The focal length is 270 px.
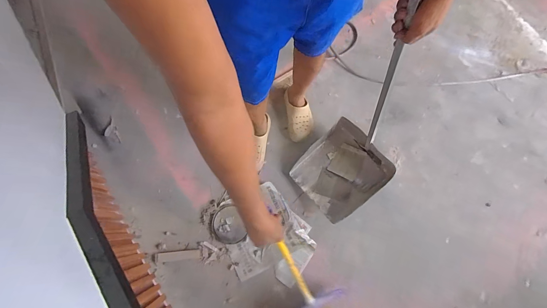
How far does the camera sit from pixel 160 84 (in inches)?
48.67

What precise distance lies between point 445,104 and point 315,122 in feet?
2.15

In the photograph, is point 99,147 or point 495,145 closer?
point 99,147

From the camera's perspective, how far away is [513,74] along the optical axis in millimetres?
1420

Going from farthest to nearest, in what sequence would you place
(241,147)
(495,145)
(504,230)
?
(495,145) → (504,230) → (241,147)

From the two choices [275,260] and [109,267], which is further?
[275,260]

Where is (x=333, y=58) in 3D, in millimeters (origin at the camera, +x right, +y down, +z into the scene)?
(304, -482, 1350)

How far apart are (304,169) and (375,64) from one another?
2.497ft

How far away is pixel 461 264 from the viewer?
1.15 m

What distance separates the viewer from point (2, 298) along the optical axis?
0.76 meters

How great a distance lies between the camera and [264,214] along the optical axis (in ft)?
1.57

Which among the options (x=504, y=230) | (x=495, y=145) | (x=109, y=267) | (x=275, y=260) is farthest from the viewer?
(x=495, y=145)

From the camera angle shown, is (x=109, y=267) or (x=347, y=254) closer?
(x=109, y=267)

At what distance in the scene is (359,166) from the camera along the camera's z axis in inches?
44.26

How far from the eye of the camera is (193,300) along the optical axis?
0.99 metres

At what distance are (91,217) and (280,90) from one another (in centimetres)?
92.9

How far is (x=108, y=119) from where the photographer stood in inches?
48.44

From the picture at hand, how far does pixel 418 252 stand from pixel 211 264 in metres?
0.86

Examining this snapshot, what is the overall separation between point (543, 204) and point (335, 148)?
3.288 feet

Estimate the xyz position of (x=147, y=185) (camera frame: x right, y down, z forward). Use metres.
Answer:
(-0.541, 0.137, 1.152)

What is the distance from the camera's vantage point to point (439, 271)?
1.14 m

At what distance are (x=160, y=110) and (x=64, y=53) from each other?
2.084ft

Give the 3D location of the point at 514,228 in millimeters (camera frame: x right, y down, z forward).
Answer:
(1073, 332, 1196)
